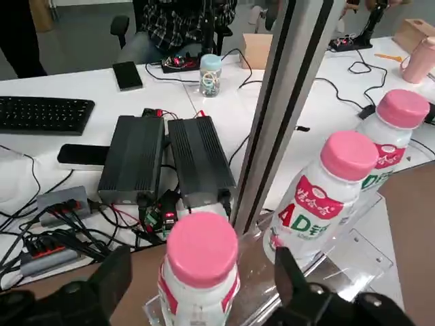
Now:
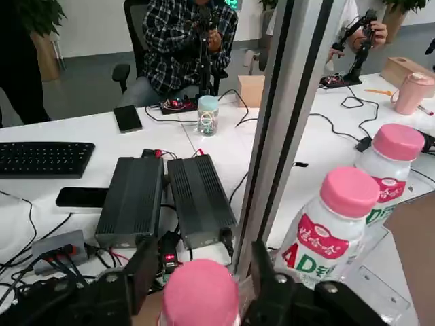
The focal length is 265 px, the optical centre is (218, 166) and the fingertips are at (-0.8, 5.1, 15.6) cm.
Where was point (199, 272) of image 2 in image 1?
[201, 225]
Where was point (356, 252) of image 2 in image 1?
[349, 214]
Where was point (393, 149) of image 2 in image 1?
[397, 116]
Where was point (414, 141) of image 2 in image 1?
[419, 108]
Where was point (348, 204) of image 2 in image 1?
[346, 167]
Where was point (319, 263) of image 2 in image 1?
[314, 222]
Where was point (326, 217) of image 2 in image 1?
[324, 179]
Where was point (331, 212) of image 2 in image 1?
[329, 174]
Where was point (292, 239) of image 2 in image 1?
[289, 199]
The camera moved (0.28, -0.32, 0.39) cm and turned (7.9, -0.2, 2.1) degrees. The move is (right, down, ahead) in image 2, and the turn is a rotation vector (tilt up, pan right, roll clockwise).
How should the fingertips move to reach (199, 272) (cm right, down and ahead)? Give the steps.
In image 1: (201, 225)
Lens distortion: small
With the camera's turn undone = (201, 225) rotated by (-7.9, 0.2, -2.1) degrees = (204, 265)
Parallax in y = 265 − 272 = -7 px, too small to triangulate
Depth by eye ≈ 13.5 cm
Right of the camera = (x − centre x) × depth / focal length = (199 − 218) × 13.5 / 265 = -1.0 cm
Down from the camera = (y − centre y) × depth / focal length = (272 − 166) × 13.5 / 265 = 5.4 cm
From the fingertips = (right, down, depth) − fingertips = (-1.0, 5.4, 13.5) − (-0.8, 5.1, 15.6) = (-0.2, 0.3, -2.1) cm
Between the fingers? yes
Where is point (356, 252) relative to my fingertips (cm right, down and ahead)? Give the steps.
In image 1: (349, 214)
Lens distortion: small
With the camera's turn undone = (349, 214) rotated by (-7.9, 0.2, -2.1) degrees = (357, 248)
Parallax in y = 248 − 252 = -4 px, too small to triangulate
Depth by eye ≈ 22.8 cm
Right of the camera ≈ 12.0 cm
Down from the camera ≈ 7.5 cm
From the fingertips = (right, down, depth) − fingertips = (12.0, 7.5, 22.8) − (-0.8, 5.1, 15.6) = (12.8, 2.4, 7.2) cm
Between the fingers? no
